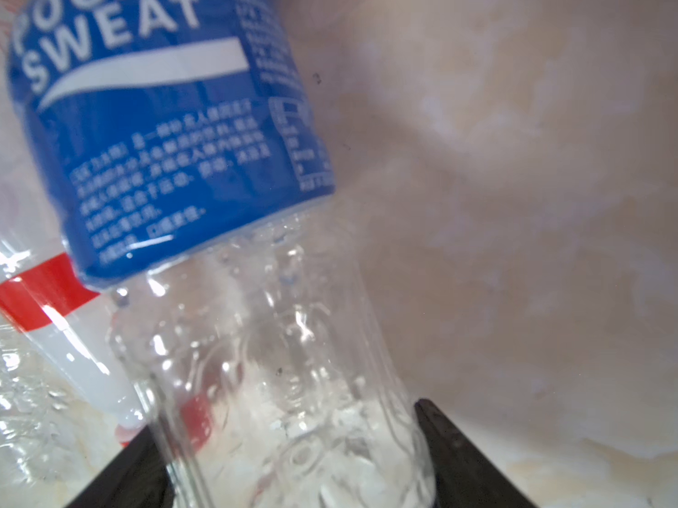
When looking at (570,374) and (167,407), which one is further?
(570,374)

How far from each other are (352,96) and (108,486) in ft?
0.376

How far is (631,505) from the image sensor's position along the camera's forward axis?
115 mm

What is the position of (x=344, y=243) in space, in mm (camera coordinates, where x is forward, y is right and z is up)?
(108, 1, 4)

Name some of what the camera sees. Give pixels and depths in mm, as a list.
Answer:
- Pocari Sweat bottle (174, 125): 47 mm

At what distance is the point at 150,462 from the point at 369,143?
0.104 m

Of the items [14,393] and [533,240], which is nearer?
[533,240]

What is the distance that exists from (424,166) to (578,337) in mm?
69

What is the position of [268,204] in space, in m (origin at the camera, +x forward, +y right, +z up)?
(0.056, -0.013, 0.009)

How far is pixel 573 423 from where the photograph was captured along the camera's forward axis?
4.43 inches

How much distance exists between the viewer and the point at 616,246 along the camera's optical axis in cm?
10.3

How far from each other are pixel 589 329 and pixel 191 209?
0.120 meters

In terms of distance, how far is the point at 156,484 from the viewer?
0.075 meters

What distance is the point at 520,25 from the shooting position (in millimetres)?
94

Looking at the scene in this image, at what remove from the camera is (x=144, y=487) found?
0.222 feet

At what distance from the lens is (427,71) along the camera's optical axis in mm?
97

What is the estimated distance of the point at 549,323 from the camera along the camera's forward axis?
0.354 feet

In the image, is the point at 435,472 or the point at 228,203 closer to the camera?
the point at 228,203
